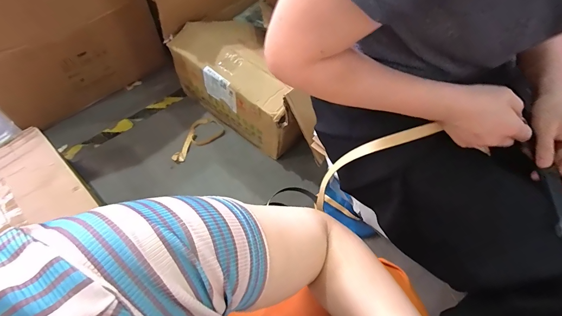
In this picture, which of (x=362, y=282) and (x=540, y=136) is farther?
(x=540, y=136)

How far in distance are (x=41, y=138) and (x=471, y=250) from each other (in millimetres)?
985

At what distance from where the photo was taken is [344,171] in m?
0.483

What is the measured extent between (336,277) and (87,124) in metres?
1.074

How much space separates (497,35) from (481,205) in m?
0.223

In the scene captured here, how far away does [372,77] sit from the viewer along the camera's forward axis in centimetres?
34.7

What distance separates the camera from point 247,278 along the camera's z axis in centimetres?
20.7

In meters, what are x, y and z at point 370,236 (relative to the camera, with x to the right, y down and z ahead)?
(0.243, 0.214, 0.822)

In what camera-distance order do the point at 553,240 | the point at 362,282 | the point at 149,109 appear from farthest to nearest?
the point at 149,109 > the point at 553,240 > the point at 362,282

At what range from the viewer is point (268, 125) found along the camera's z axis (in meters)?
0.893

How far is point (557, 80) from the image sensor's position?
410 millimetres

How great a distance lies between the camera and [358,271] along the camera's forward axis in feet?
0.899

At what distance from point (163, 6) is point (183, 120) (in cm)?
35.5

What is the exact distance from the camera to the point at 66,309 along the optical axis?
12.8cm

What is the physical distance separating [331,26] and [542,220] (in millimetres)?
352

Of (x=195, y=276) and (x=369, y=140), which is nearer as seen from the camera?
(x=195, y=276)

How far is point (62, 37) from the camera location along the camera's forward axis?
0.810m

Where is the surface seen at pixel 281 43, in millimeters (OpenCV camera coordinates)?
(1, -126, 332)

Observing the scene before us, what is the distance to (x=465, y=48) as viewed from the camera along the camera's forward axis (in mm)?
344

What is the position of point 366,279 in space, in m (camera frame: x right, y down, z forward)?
(0.076, 0.109, 0.269)

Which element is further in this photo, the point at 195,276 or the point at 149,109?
the point at 149,109

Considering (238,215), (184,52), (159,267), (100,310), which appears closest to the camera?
(100,310)

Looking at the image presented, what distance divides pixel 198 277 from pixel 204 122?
0.889m
